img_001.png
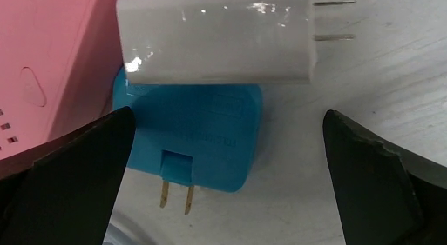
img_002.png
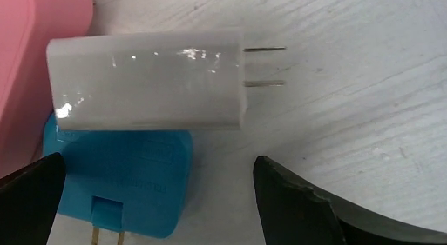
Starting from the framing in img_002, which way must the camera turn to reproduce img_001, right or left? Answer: left
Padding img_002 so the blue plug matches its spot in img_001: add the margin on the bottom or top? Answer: bottom
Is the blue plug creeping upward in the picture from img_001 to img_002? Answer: no
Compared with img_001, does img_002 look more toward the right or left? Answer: right
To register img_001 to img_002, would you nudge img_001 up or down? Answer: down
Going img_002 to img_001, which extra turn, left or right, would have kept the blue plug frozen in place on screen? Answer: right
